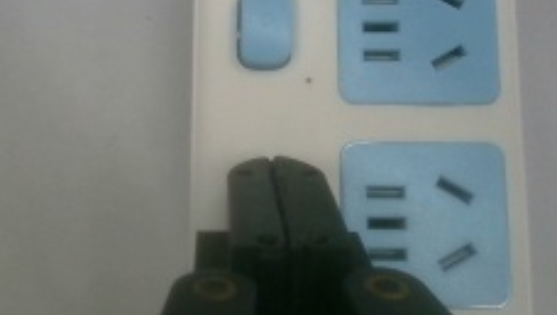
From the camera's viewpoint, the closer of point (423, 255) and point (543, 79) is point (423, 255).
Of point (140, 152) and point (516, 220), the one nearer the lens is point (516, 220).
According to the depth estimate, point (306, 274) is 75 millimetres from the camera.
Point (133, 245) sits 137 millimetres from the camera.
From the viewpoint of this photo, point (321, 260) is 75 millimetres away.
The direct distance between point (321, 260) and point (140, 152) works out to 79 millimetres.
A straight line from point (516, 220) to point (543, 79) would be 55 millimetres long.
